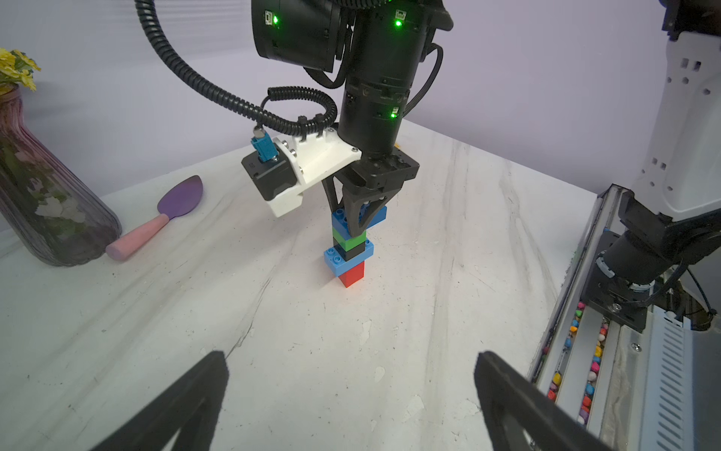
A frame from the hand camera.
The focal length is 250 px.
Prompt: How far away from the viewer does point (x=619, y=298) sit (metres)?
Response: 0.371 metres

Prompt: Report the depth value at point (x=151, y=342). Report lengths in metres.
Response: 0.306 metres

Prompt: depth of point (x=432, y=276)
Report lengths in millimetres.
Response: 397 millimetres

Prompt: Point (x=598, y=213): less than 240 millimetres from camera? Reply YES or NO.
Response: NO

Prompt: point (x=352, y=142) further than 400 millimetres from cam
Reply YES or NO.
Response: NO

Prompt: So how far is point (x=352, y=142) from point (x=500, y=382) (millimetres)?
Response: 203 millimetres

